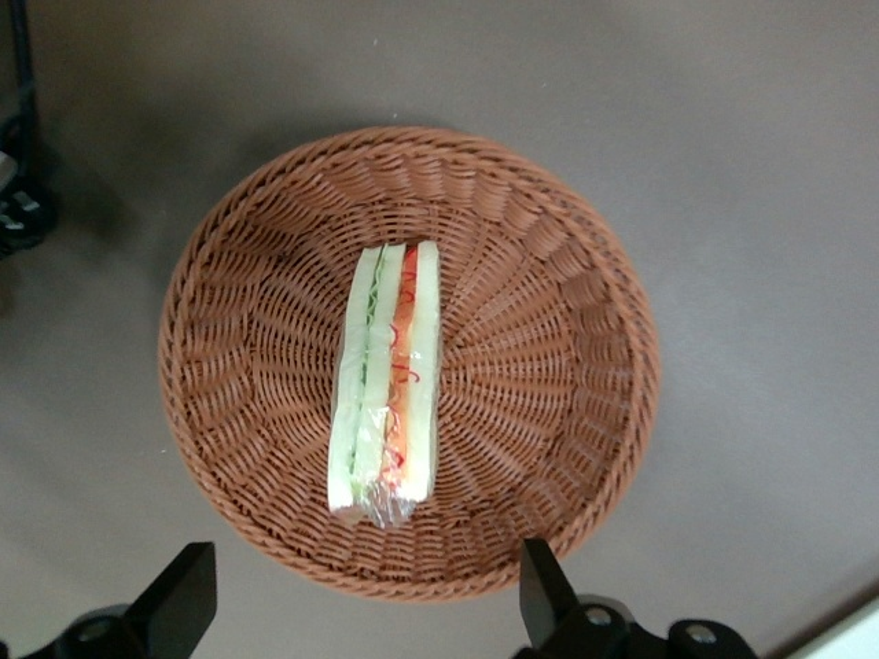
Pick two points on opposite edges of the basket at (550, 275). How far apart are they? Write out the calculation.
Actual span ~ 29.0 cm
Edge pixels: (194, 478), (619, 248)
Span in the image = sqrt((619 - 194)**2 + (478 - 248)**2) = 483 px
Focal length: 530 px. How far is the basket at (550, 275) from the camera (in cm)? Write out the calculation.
Distance = focal length * actual span / span in the image = 530 * 29.0 / 483 = 31.8 cm
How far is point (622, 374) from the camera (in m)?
0.308
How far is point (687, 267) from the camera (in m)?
0.338
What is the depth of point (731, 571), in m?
0.395
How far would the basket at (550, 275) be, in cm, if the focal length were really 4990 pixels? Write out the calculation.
Distance = focal length * actual span / span in the image = 4990 * 29.0 / 483 = 299.6 cm
